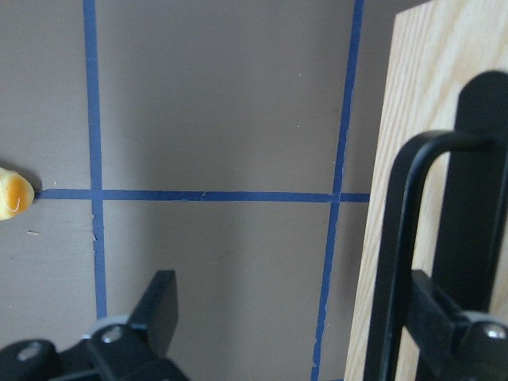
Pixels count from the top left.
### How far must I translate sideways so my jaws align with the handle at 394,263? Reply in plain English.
The lateral move that lines the hand up with the handle at 394,263 is 3.7 centimetres right.

